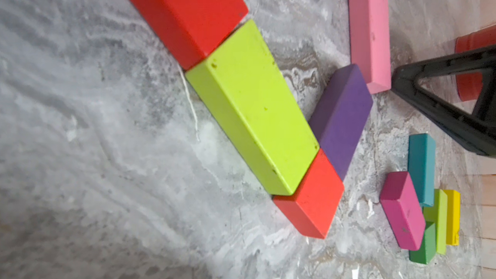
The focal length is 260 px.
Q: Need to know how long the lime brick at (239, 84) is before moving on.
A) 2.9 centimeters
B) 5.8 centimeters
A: B
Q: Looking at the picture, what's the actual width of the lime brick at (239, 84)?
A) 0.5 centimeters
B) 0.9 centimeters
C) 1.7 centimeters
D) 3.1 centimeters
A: D
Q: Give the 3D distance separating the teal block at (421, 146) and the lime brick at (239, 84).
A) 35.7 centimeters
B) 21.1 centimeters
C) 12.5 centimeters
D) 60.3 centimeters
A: B
